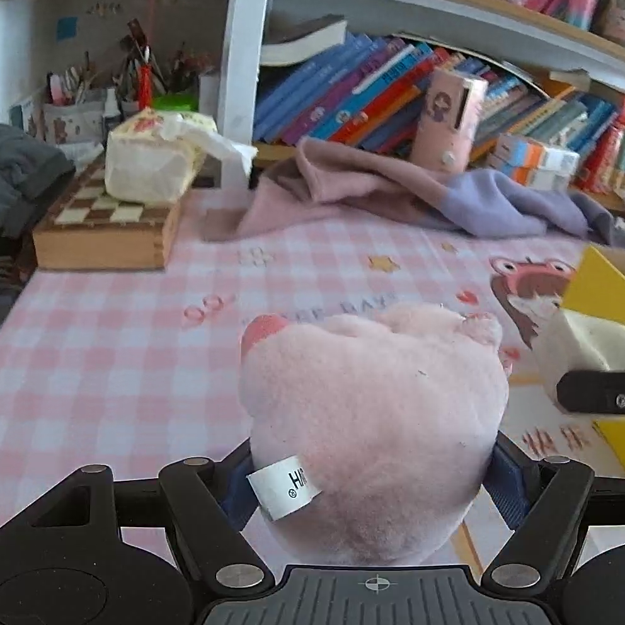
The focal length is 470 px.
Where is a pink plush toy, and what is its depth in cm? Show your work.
Location: (372, 426)
Edge pixels: (251, 446), (499, 426)
Span in the image = √((499 - 251)² + (446 - 426)²) = 249 px
Physical span ≈ 6.4 cm
Depth = focal length · physical span / span in the image = 470 · 6.4 / 249 = 12.1 cm
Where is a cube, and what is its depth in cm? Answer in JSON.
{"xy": [591, 347], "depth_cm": 20.0}
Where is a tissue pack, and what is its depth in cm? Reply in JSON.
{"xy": [151, 161], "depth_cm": 41.1}
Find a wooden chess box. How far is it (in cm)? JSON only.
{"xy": [107, 230], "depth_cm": 39.6}
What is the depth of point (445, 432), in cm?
11.3
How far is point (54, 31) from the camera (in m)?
0.598
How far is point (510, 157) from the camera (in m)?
0.696
